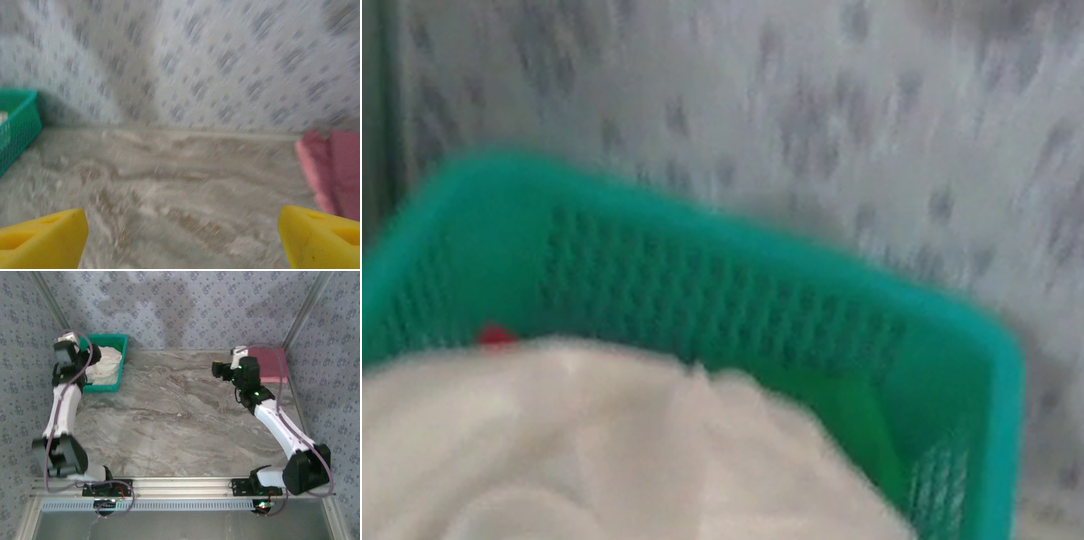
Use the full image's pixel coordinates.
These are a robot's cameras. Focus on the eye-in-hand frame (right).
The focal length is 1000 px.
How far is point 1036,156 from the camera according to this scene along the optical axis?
39.6 cm

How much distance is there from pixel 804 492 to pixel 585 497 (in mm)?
80

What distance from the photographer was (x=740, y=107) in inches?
16.47

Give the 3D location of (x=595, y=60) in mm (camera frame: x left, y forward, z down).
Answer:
(53, 424, -85)

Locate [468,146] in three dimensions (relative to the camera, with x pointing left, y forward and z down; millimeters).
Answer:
(117, 466, -56)

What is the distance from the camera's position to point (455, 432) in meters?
0.299

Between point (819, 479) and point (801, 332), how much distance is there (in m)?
0.125

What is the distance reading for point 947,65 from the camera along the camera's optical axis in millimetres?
385

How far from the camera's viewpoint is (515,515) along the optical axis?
9.96 inches

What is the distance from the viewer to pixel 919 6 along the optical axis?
37.5 centimetres

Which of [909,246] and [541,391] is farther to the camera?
[909,246]

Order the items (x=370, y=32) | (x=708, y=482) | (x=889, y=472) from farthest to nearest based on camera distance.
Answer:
(x=370, y=32), (x=889, y=472), (x=708, y=482)

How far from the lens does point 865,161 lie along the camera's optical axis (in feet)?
1.370

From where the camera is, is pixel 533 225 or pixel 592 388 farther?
pixel 533 225

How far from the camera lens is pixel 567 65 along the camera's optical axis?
42.9cm

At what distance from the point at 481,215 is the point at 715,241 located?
10.3cm

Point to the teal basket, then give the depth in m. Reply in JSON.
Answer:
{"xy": [649, 246], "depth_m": 0.447}
